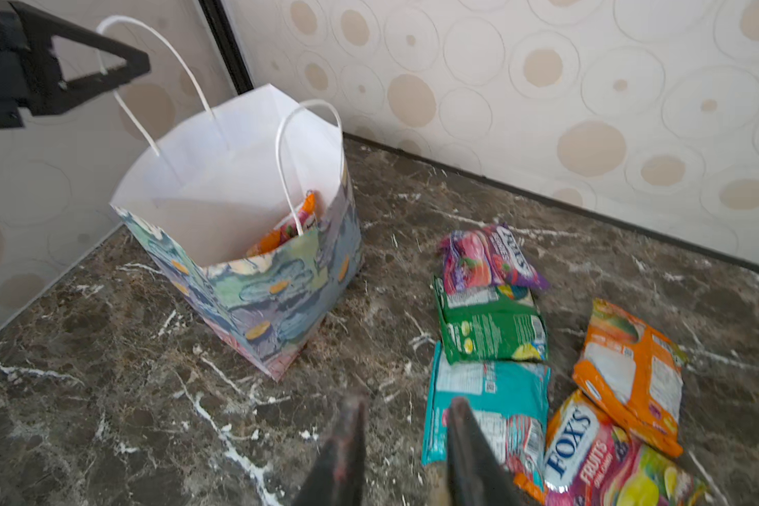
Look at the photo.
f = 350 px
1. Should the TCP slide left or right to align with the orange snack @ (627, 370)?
Right.
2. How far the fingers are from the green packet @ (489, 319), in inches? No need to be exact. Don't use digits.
Sixteen inches.
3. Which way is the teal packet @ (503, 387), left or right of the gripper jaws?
Right.
